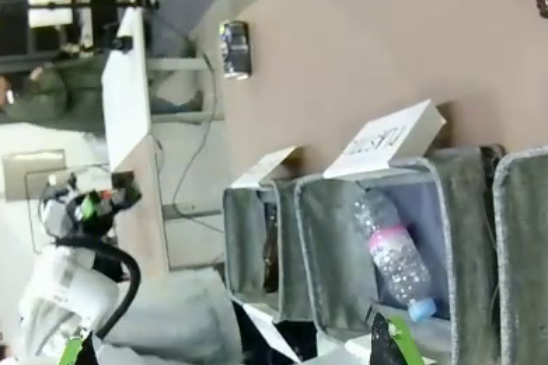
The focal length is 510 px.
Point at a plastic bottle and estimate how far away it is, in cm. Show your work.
Pixel: (395, 253)
Edge pixels: (375, 265), (414, 245)
Size in the image = sqrt((414 - 375)^2 + (265 - 245)^2) = 44 px
True size ≈ 5.2 cm
Distance = focal length * true size / size in the image = 510 * 5.2 / 44 = 60.3 cm
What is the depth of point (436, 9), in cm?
47.7
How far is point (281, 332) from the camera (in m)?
0.802
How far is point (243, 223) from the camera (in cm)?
89.1
